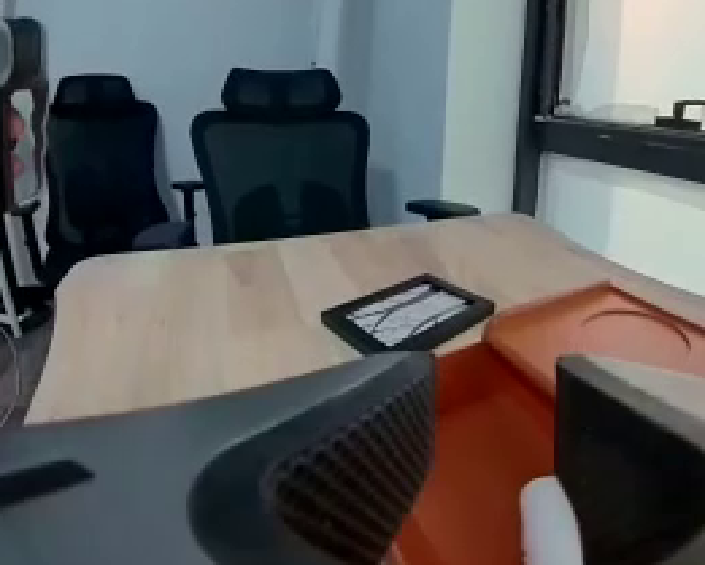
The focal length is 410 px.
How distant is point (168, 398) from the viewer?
14.19 inches

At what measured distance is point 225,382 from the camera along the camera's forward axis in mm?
379

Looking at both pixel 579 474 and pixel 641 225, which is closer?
pixel 579 474

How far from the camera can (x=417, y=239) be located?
0.70 metres

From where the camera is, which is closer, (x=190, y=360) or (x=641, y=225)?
(x=190, y=360)

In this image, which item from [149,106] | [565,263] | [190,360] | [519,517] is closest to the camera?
[519,517]

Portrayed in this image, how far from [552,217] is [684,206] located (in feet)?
1.50

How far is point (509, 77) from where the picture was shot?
99.7cm

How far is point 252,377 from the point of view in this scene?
385 mm

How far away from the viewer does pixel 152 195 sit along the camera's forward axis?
1.77m

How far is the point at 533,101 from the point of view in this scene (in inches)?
39.93

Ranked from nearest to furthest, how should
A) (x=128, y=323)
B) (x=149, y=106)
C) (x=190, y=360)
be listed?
(x=190, y=360) → (x=128, y=323) → (x=149, y=106)

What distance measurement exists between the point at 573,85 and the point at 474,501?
111.9 cm

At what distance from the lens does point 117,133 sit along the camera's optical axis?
168.0cm

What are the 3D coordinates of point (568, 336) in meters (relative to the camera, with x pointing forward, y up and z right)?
(0.279, -0.047, 0.154)

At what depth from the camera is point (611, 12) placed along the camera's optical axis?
0.75 m

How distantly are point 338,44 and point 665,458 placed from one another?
5.398 ft

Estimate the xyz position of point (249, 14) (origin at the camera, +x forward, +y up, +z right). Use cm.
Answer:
(165.5, 115.4, -54.2)

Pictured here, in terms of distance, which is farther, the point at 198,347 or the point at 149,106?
the point at 149,106

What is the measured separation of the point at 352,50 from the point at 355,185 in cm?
73.8

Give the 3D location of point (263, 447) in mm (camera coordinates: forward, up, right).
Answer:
(75, -28, -16)

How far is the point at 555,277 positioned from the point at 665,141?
0.51m

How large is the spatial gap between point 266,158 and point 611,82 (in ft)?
3.30
